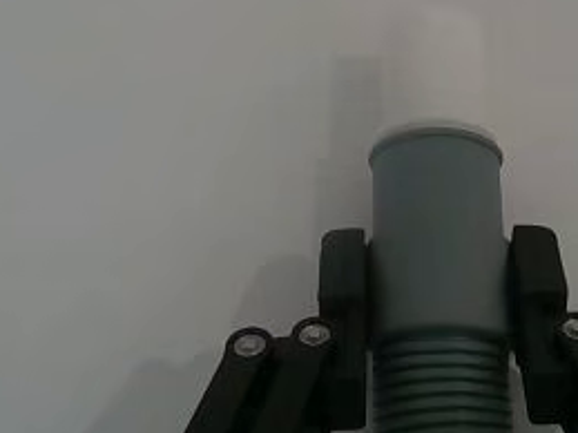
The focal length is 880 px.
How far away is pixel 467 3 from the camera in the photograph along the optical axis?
0.214 metres

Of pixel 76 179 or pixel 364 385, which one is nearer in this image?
pixel 364 385

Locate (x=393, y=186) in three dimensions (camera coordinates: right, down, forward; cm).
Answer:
(2.0, -0.6, 16.4)

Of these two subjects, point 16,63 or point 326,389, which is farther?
point 16,63

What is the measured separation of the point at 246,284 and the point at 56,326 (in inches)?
1.62

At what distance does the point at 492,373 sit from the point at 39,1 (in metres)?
0.158

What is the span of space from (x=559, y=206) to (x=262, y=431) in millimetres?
90

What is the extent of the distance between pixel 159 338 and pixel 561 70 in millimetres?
110

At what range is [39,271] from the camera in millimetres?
204

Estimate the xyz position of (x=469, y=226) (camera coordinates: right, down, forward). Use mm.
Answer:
(33, 2, 157)

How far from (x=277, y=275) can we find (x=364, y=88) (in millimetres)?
51

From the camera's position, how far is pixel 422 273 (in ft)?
0.505

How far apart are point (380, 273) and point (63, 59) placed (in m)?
0.113

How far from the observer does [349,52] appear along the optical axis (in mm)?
215

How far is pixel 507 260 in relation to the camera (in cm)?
15.8

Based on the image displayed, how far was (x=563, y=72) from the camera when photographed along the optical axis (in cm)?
20.2

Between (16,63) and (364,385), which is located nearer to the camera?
(364,385)

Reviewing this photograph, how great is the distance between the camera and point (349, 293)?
0.153 meters

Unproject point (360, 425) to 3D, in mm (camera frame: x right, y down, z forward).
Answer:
(12, 35, 149)

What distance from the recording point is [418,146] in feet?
0.542

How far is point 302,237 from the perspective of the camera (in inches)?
7.74
